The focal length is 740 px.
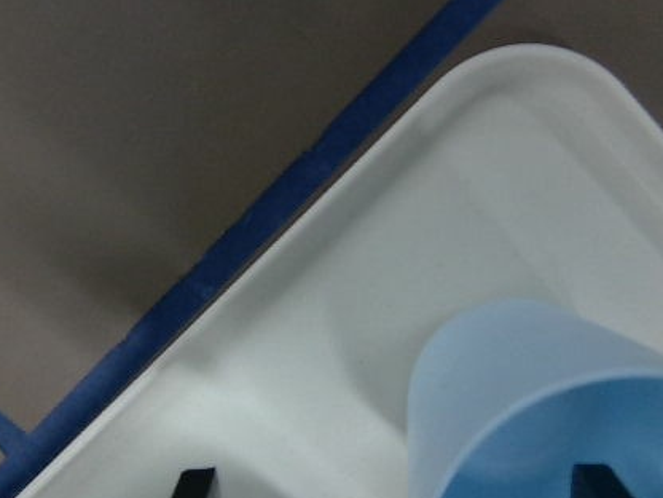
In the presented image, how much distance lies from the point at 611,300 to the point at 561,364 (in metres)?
0.048

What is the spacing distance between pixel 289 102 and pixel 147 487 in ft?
0.387

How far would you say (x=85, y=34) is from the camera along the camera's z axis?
0.636ft

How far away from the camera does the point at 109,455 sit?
0.213m

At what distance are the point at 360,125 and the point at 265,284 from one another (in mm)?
51

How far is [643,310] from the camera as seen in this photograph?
0.212 meters

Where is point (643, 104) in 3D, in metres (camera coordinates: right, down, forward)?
(0.086, -0.040, 0.203)

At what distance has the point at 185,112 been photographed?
0.199 m

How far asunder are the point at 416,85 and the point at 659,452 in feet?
0.366

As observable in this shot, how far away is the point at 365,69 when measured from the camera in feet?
0.651

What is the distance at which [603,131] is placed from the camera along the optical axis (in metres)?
0.200

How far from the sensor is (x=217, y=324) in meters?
0.207

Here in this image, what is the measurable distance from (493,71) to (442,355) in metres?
0.078

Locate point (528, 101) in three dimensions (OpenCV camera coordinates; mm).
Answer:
(53, -40, 198)

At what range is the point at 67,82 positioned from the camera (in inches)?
7.72

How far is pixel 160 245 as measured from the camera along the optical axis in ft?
0.674

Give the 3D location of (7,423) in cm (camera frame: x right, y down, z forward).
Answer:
(-9.3, 5.0, 21.4)

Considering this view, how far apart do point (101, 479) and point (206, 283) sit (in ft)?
0.214
